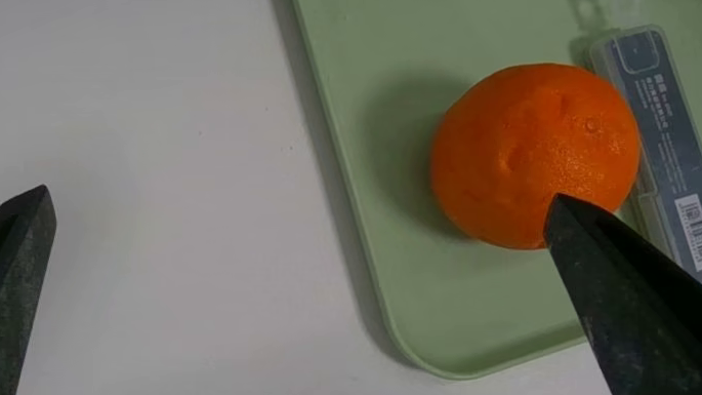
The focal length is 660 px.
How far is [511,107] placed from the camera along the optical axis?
9.98 inches

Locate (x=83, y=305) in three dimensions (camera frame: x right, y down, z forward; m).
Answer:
(-0.110, 0.044, 0.258)

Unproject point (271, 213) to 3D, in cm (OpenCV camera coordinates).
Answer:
(-3.5, 0.7, 28.7)

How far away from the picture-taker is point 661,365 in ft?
0.315

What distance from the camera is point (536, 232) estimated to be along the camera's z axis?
262mm

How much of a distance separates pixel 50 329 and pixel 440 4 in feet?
0.752

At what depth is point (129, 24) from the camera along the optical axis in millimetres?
282

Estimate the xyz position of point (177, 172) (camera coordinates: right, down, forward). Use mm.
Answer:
(-75, -11, 278)

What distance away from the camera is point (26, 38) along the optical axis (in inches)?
10.54

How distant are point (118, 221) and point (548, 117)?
17.2cm

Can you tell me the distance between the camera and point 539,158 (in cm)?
24.9

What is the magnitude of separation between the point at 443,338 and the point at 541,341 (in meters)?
0.047

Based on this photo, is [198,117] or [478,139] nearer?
[478,139]

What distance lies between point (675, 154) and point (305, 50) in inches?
6.98

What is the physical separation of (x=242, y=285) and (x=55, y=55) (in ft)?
0.416

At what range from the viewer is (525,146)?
249 millimetres

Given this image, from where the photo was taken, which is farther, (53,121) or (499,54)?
(499,54)

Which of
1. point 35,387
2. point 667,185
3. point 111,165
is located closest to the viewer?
point 35,387

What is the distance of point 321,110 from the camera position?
302mm

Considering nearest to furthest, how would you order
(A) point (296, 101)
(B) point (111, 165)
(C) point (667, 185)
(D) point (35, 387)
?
(D) point (35, 387)
(B) point (111, 165)
(A) point (296, 101)
(C) point (667, 185)

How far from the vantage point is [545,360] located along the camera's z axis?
315 mm

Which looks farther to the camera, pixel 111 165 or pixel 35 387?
pixel 111 165

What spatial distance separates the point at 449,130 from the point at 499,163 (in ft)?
0.095
